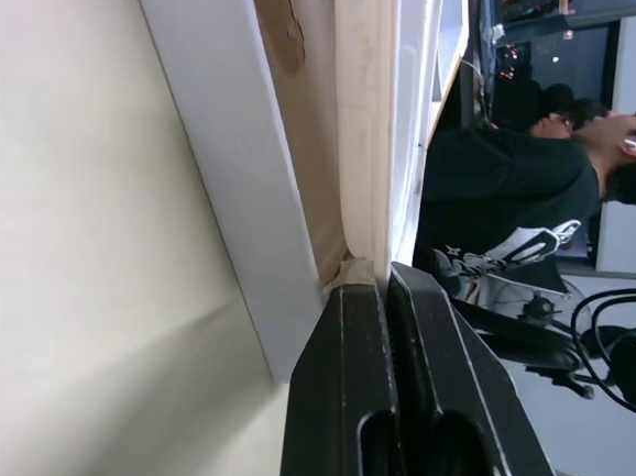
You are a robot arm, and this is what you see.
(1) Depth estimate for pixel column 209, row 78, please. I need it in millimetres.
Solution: 80 millimeters
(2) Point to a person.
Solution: column 507, row 189
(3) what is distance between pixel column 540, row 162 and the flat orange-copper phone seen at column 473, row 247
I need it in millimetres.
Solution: Not in frame
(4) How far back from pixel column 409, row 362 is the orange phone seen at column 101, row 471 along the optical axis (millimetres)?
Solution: No orange phone visible
